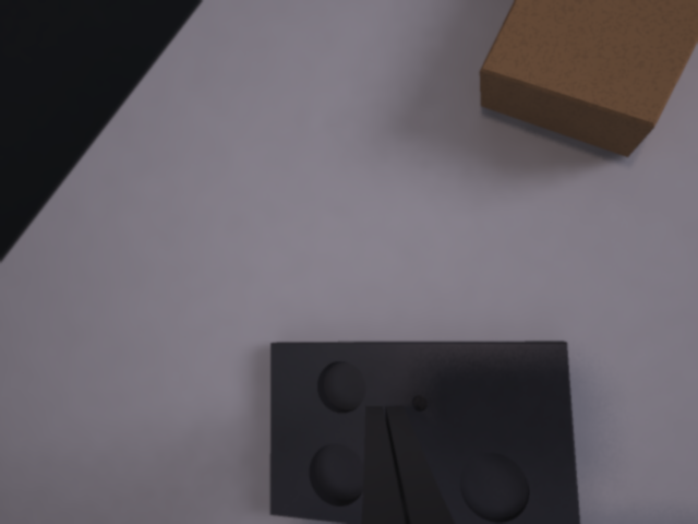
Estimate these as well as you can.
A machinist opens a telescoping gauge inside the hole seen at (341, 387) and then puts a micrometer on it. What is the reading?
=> around 1.8 cm
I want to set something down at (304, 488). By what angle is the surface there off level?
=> around 1°
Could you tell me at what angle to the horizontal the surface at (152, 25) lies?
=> around 90°
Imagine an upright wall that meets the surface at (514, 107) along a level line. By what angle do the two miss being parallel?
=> around 0°
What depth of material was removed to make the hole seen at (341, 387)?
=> around 0.7 cm
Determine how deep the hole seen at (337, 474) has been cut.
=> around 0.6 cm
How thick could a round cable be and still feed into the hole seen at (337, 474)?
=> around 2.1 cm
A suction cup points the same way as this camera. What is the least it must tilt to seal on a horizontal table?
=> around 18°
